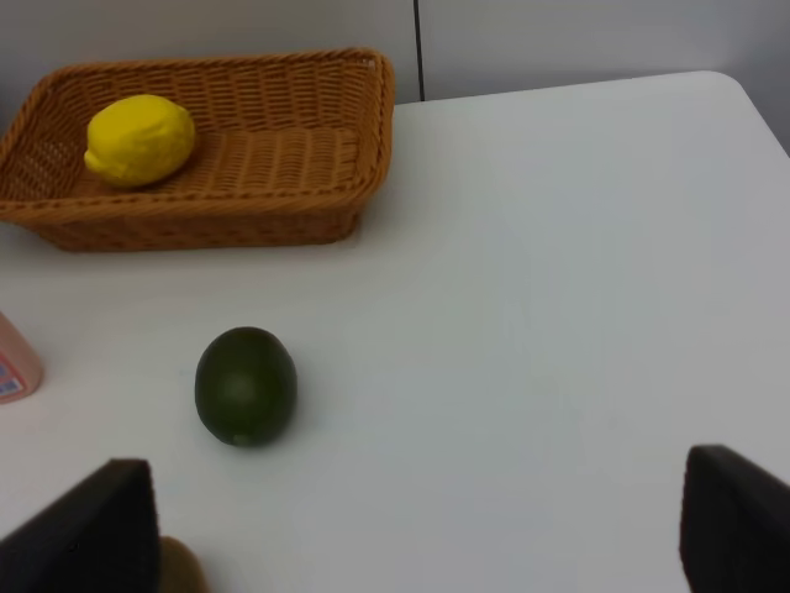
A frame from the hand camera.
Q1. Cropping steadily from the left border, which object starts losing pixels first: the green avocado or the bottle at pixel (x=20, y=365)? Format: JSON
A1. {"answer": "the bottle"}

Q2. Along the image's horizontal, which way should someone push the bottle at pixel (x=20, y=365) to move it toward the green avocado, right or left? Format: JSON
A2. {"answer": "right"}

